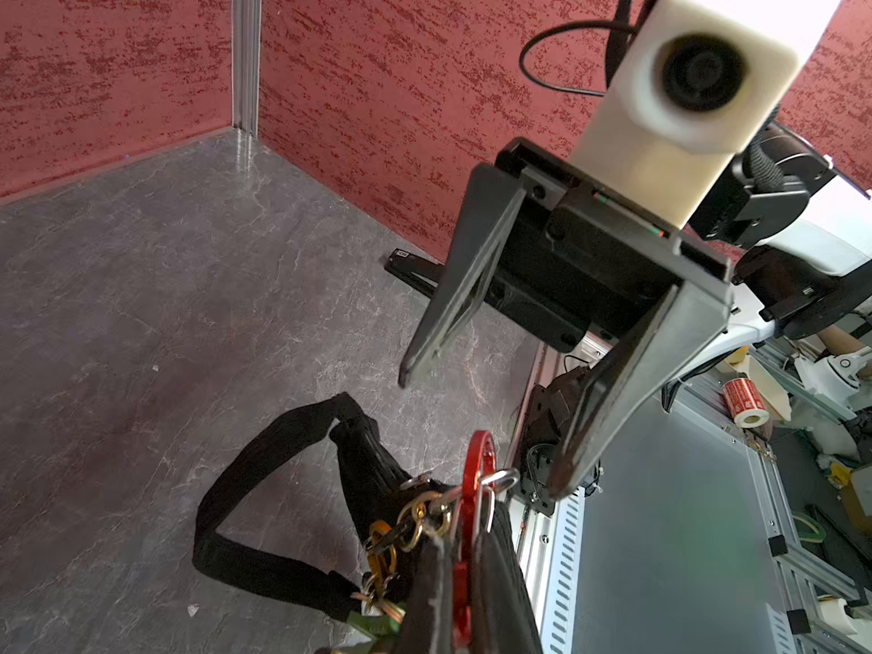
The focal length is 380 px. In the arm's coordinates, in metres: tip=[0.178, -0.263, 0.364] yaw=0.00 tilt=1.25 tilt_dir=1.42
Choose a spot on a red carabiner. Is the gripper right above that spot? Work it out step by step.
Red carabiner: at (474, 469)
Spot straight below the gripper: (461, 552)
Error right in the picture: about -0.002 m
Error up in the picture: about 0.014 m
Picture right, in the arm's axes = (cos(yaw), sin(yaw)) = (cos(0.00), sin(0.00)) = (1.000, 0.000)
Picture up, in the arm's axes = (-sin(yaw), cos(yaw)) = (0.000, 1.000)
Move = error right * picture right + error up * picture up = -0.002 * (1.000, 0.000) + 0.014 * (0.000, 1.000) = (-0.002, 0.014) m
New position = tip + move = (0.178, -0.263) + (-0.002, 0.014) = (0.176, -0.249) m
Length of the move = sqrt((-0.002)^2 + 0.014^2) = 0.014 m
Lined up (within 0.02 m)? 0.014 < 0.02, so yes
